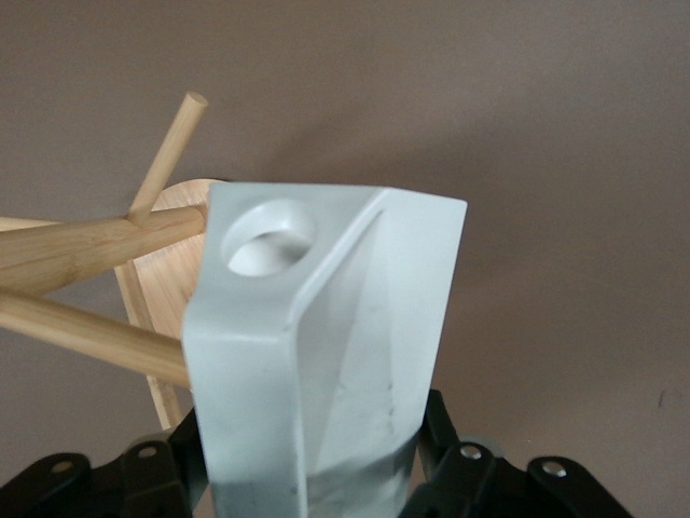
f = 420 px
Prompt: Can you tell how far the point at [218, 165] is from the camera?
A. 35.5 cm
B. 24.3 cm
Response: A.

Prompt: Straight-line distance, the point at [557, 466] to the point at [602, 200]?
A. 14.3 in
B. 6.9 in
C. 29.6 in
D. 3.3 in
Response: A.

